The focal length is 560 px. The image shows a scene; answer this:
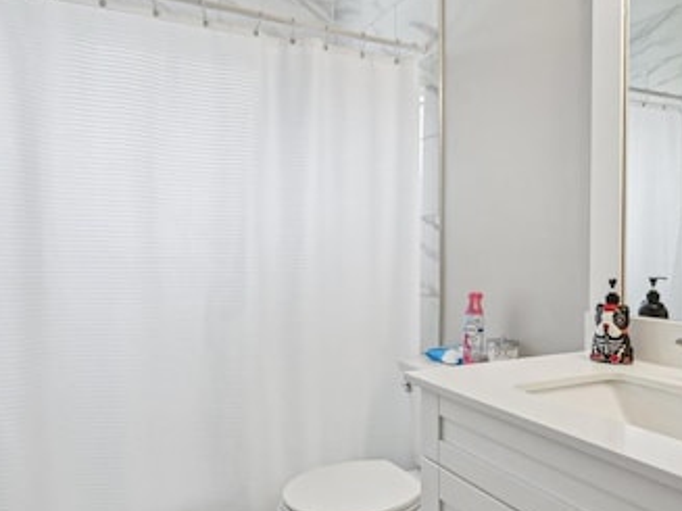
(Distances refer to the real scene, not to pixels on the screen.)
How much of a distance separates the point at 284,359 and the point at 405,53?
1.23 meters

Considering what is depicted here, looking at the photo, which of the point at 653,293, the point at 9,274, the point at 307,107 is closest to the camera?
the point at 653,293

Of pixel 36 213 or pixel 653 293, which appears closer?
pixel 653 293

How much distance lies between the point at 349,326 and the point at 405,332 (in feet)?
0.75

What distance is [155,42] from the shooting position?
65.8 inches

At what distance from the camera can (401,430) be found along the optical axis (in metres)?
2.04

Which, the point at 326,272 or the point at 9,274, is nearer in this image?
the point at 9,274

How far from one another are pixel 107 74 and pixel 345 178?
2.67ft

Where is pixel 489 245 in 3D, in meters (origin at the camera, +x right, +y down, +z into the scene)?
(0.47, -0.03, 1.76)

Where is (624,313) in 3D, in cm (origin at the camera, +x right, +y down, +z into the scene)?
(62, 13, 122)

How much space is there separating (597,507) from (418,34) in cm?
179

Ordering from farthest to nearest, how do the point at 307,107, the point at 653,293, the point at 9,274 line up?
the point at 307,107 > the point at 9,274 > the point at 653,293

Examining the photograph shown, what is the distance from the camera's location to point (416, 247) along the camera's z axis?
2069mm

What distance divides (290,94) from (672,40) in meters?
1.12

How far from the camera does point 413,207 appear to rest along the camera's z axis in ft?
6.79

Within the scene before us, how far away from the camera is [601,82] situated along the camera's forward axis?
4.40ft

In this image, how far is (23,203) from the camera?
1.52 metres

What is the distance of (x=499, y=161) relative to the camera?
171 centimetres

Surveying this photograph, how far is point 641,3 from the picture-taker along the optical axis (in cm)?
127

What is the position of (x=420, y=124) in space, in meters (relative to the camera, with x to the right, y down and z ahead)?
(0.30, -0.49, 2.11)

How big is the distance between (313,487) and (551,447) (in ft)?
3.21

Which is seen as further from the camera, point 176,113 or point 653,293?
point 176,113

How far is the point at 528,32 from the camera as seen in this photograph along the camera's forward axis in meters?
1.60
